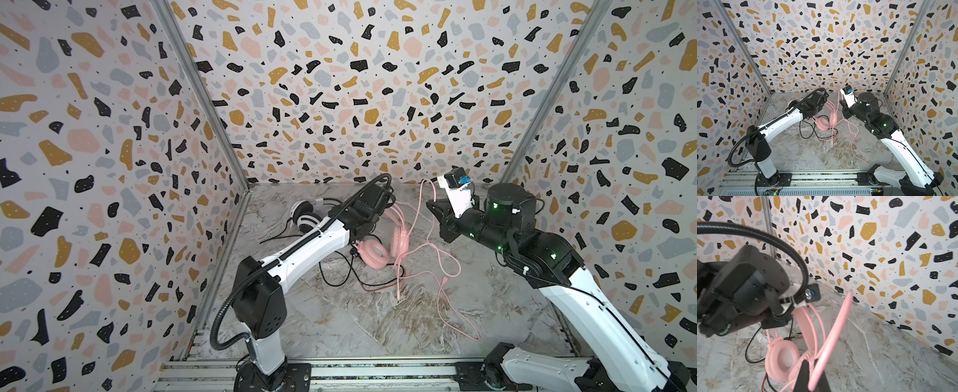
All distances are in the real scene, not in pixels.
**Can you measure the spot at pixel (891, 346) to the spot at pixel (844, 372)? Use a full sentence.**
The vector from the spot at pixel (891, 346) to the spot at pixel (844, 372) has a length of 23.6 cm.

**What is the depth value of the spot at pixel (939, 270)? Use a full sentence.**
The z-distance from the camera to the spot at pixel (939, 270) is 47.3 cm.

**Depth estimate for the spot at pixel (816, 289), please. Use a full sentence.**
The z-distance from the camera to the spot at pixel (816, 289) is 24.6 cm.

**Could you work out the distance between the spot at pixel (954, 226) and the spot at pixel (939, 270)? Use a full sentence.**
Measured point to point, the spot at pixel (954, 226) and the spot at pixel (939, 270) are 12.3 cm apart.

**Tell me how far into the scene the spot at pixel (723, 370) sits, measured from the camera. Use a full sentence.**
The scene depth at the spot at pixel (723, 370) is 40.4 cm.

